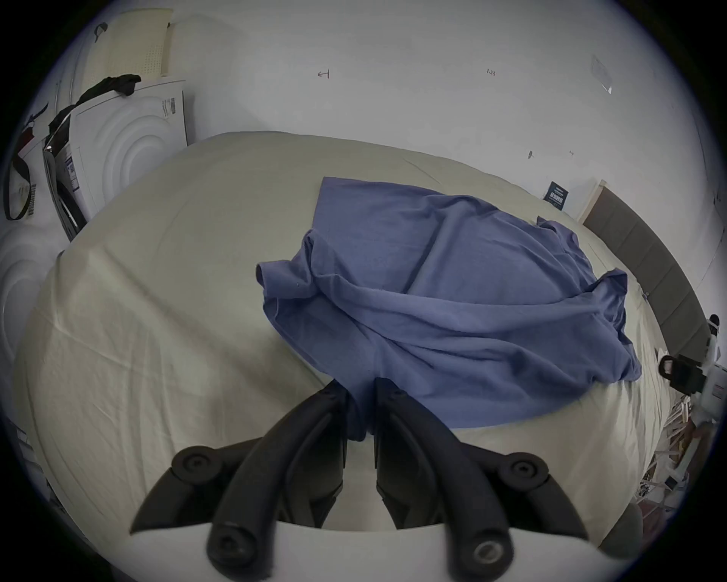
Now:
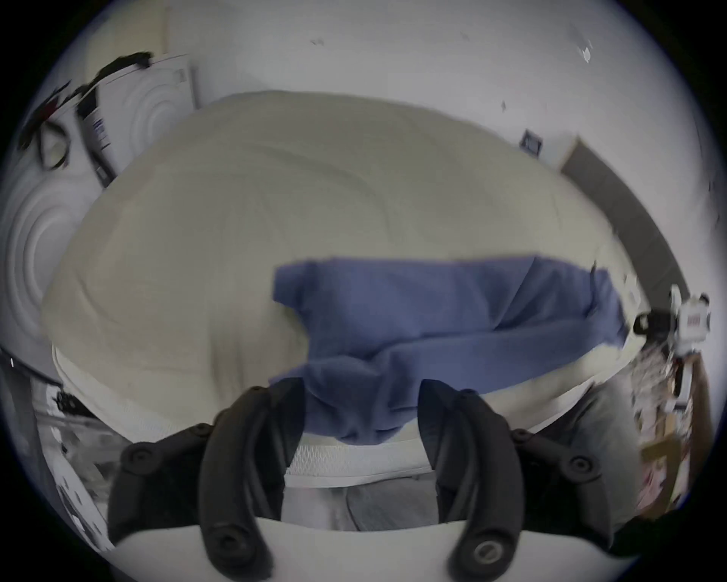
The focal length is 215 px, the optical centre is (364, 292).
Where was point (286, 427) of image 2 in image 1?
on the gripper
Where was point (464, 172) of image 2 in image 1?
[515, 290]
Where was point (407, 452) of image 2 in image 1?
out of view
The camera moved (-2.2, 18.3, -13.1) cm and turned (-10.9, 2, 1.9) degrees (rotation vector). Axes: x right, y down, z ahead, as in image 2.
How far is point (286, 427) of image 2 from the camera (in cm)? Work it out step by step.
Match in image 1: it moves with the camera, so can't triangulate
Depth ≈ 8.0 cm
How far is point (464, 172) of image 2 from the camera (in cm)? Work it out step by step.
Match in image 1: (515, 290)
Lens distortion: too large to triangulate
Depth ≈ 34.7 cm
